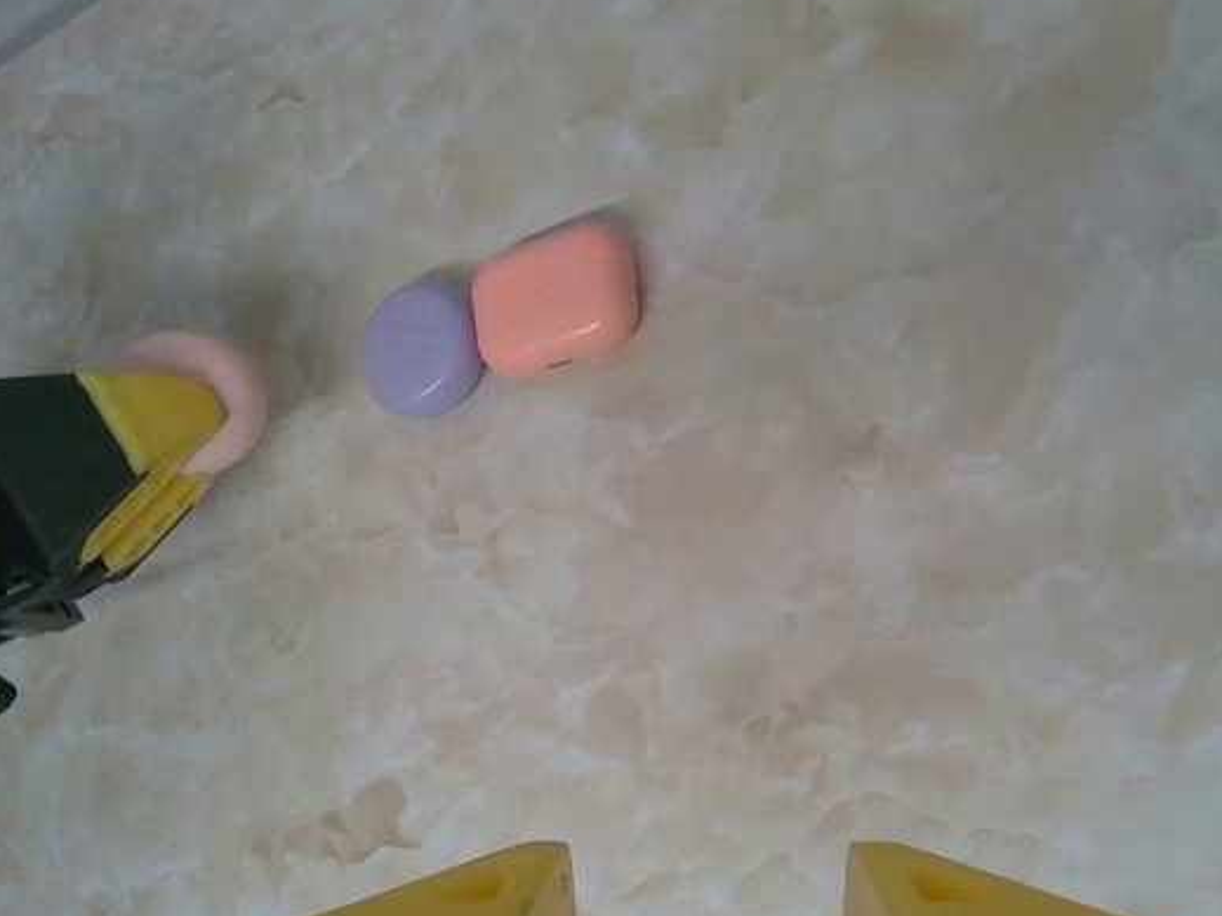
Could a parallel gripper set to 3 centimetres close around the pink case at pixel (554,302)?
no
Give me the depth of the pink case at pixel (554,302). In cm, please.
30.4
